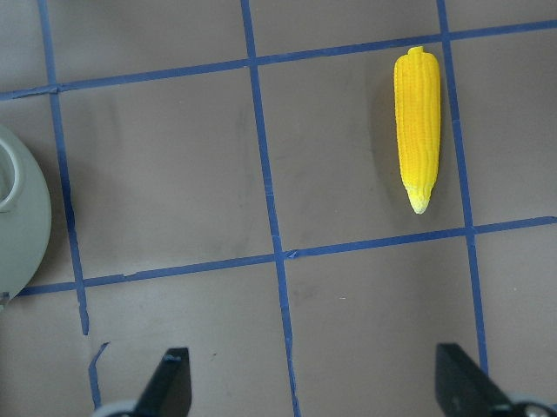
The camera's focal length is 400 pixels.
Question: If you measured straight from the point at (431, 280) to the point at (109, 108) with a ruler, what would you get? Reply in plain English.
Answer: The point at (431, 280) and the point at (109, 108) sit about 44.3 cm from each other.

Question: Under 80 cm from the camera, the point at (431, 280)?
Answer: yes

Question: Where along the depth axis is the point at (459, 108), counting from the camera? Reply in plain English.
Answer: The depth of the point at (459, 108) is 49.0 cm.

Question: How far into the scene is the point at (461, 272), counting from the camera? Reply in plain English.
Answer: The point at (461, 272) is at a depth of 49.7 cm.

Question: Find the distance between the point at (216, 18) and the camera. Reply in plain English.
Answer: From the viewpoint of this photo, the point at (216, 18) is 48.2 cm away.

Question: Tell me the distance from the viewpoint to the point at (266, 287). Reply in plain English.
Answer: The image puts the point at (266, 287) at a depth of 49.4 cm.

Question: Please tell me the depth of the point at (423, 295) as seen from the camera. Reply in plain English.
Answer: Looking through the camera, the point at (423, 295) is about 49.7 cm away.

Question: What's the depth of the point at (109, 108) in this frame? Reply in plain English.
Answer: The depth of the point at (109, 108) is 48.4 cm.

